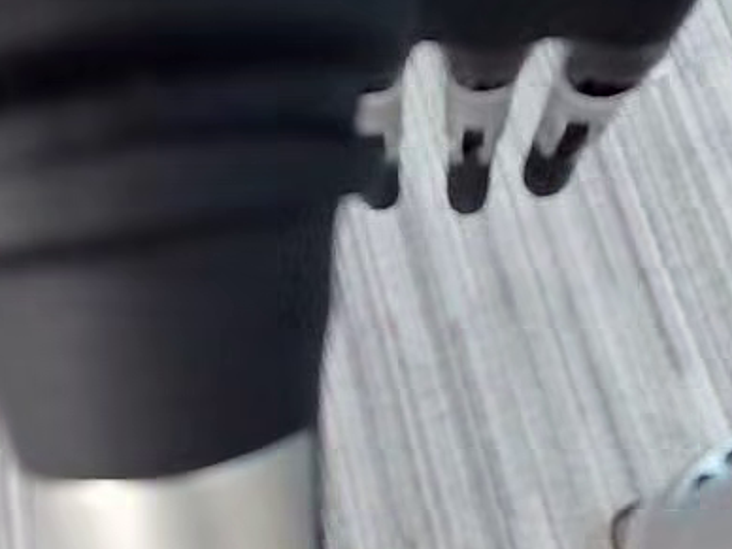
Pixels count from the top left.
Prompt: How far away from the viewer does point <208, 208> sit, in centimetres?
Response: 5.2 centimetres

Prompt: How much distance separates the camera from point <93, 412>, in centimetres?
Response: 8.1 centimetres

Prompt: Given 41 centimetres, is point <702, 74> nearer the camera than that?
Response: nope

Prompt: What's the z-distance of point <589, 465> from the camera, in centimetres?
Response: 58.0 centimetres

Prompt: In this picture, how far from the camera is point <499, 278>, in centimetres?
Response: 67.5 centimetres

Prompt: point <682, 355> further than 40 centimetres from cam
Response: yep

